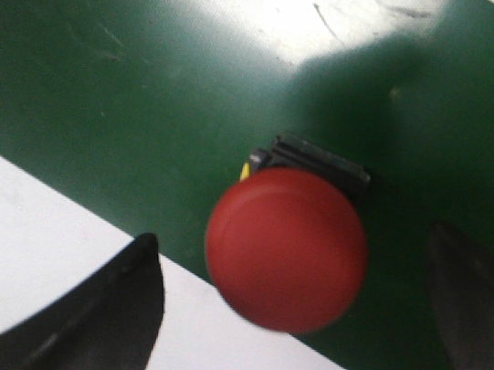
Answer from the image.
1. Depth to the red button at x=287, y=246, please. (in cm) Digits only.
10.1
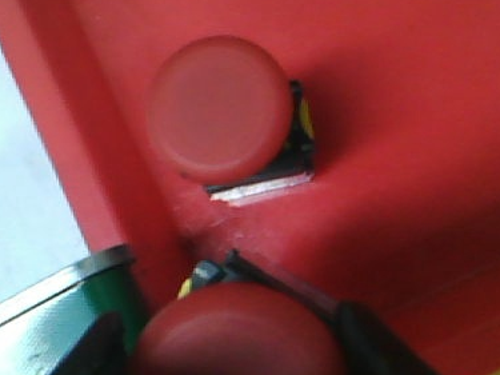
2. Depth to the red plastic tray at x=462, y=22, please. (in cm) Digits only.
21.6
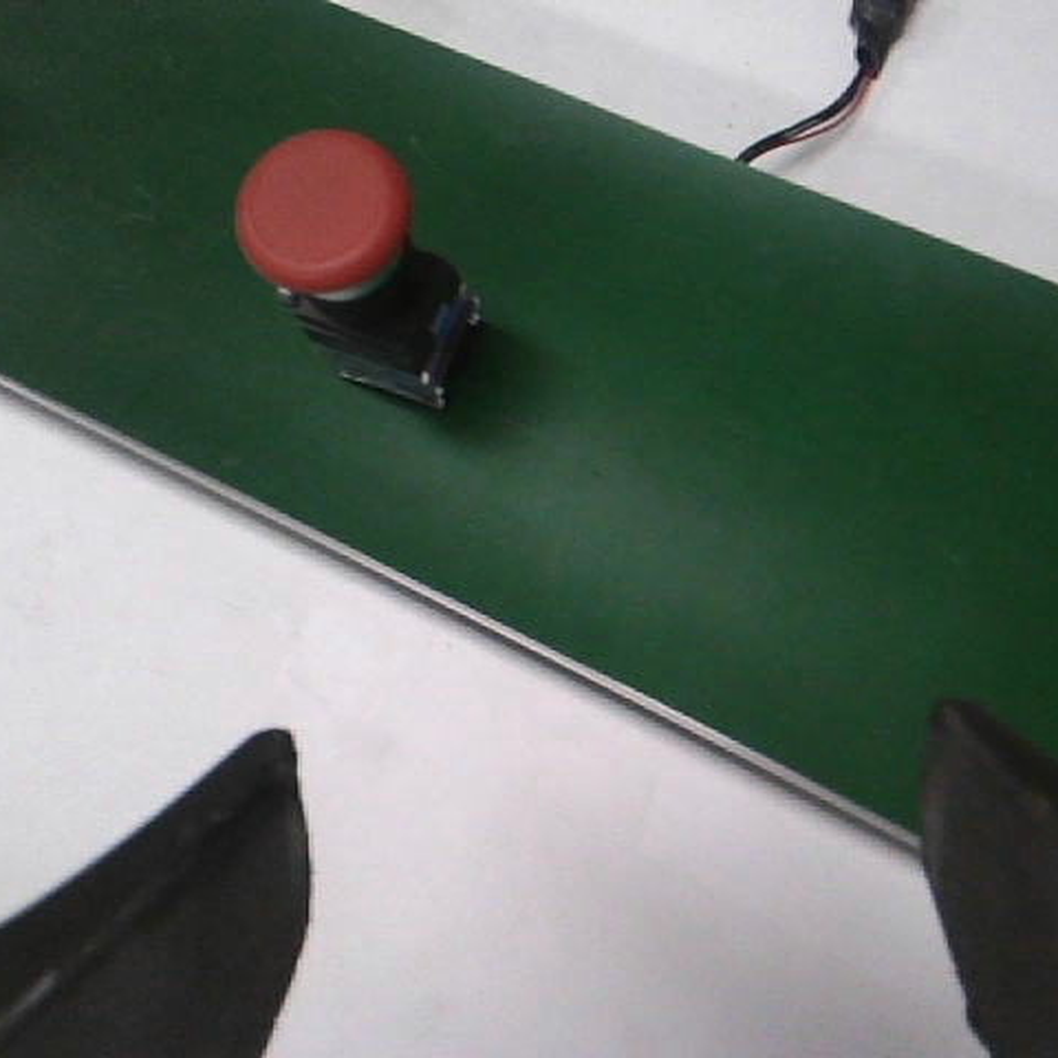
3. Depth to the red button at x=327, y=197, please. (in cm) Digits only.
21.4
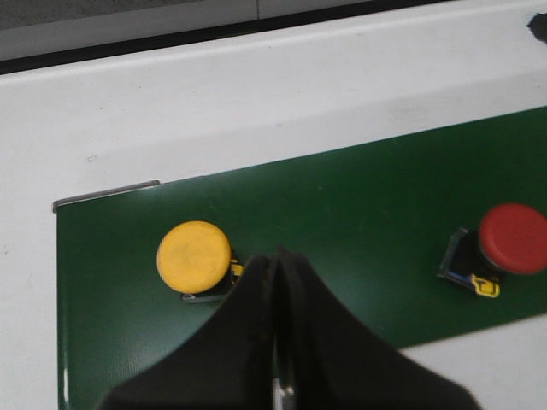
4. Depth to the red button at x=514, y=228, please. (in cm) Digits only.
23.7
